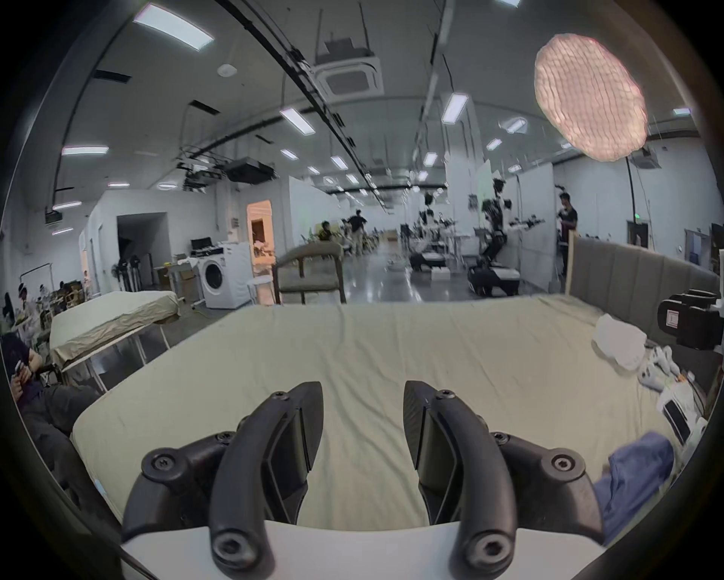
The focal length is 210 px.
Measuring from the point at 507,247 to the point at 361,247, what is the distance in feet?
16.525

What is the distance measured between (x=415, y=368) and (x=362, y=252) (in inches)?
284.26

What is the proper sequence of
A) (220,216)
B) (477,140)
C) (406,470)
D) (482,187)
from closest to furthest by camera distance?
(406,470)
(482,187)
(477,140)
(220,216)

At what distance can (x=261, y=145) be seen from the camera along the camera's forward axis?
6.562m

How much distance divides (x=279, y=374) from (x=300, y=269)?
168.7 cm

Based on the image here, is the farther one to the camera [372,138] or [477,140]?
[372,138]

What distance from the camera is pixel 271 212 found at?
22.841 feet

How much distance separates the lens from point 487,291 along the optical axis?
2.427 m

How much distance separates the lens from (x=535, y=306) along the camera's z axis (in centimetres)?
82.8

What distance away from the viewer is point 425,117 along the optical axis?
4600 mm

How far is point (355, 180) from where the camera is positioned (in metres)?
7.768

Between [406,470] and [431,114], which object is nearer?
[406,470]

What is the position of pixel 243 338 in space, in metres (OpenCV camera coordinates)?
(-0.467, 0.190, 0.743)

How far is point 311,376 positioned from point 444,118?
539.5cm

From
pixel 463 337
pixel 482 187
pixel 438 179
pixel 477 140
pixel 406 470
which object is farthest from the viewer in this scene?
pixel 438 179

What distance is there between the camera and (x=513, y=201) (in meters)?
2.916

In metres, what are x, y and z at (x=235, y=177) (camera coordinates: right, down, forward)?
(-4.210, -3.736, 5.645)

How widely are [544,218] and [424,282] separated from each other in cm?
214.3

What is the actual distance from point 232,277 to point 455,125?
22.310 feet

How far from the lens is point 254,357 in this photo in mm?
614

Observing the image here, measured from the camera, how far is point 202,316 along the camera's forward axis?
90.39 inches

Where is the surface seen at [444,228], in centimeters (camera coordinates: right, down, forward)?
(160.3, -121.1, 386.5)

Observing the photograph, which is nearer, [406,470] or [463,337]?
[406,470]
